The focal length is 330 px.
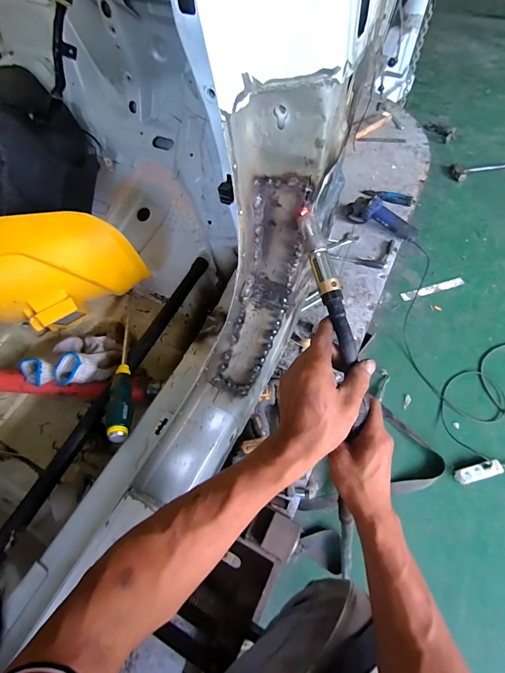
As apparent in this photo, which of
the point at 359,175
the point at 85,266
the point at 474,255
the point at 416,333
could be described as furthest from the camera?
the point at 474,255

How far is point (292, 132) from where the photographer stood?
12.75 inches

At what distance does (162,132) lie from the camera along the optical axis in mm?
783

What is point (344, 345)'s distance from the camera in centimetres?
34.8

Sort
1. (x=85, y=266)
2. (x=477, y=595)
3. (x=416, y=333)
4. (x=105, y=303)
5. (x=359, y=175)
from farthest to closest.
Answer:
(x=416, y=333)
(x=359, y=175)
(x=477, y=595)
(x=105, y=303)
(x=85, y=266)

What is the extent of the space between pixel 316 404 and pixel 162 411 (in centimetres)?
25.0

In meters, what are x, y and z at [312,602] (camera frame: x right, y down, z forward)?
(0.081, 0.356, 0.439)

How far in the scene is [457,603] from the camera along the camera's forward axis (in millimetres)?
1090

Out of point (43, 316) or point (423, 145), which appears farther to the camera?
point (423, 145)

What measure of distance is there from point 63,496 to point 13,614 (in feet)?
0.41

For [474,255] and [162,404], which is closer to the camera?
[162,404]

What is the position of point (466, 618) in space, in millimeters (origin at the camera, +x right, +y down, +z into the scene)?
(695, 918, 1066)

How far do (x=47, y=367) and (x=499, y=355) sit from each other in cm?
180.9

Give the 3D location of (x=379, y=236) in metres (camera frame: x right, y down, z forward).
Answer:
(0.488, -0.385, 1.262)

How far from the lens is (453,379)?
1511 millimetres

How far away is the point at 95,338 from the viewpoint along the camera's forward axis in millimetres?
596

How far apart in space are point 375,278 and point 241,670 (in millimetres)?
1082

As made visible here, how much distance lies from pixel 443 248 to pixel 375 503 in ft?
6.64

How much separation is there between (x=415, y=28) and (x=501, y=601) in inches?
113.79

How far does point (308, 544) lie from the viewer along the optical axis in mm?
1234

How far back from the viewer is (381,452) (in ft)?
1.17

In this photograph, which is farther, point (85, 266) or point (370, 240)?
point (370, 240)

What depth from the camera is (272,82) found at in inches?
11.38
